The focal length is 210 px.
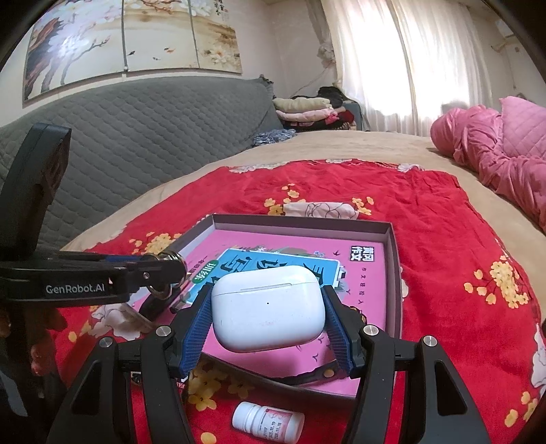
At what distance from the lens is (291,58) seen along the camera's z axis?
207.8 centimetres

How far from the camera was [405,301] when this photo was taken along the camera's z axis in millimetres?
177

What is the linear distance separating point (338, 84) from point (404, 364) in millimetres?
2901

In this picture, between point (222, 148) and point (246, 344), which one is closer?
point (246, 344)

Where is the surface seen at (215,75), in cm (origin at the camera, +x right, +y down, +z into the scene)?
(-43.0, -126.8, 129.3)

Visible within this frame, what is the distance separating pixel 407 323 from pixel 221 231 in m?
0.317

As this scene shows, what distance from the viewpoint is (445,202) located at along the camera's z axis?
315 mm

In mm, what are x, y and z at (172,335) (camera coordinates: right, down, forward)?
(-39, 41, 71)

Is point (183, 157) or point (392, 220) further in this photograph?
point (183, 157)

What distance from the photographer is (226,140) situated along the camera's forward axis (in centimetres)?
117.3

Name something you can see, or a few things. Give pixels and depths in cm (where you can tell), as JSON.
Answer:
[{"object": "small white pill bottle", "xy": [268, 424]}, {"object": "white earbud case", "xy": [268, 307], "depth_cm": 9.6}, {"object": "grey headboard", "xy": [137, 137], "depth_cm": 69.8}]

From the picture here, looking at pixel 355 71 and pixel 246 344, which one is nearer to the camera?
pixel 246 344

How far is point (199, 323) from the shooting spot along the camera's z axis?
0.285 feet

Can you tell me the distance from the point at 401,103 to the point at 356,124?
68.3cm

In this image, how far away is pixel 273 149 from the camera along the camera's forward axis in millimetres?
1052

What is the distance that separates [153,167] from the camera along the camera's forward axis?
0.787 metres

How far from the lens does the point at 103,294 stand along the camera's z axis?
3.09 inches

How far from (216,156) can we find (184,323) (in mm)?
1167
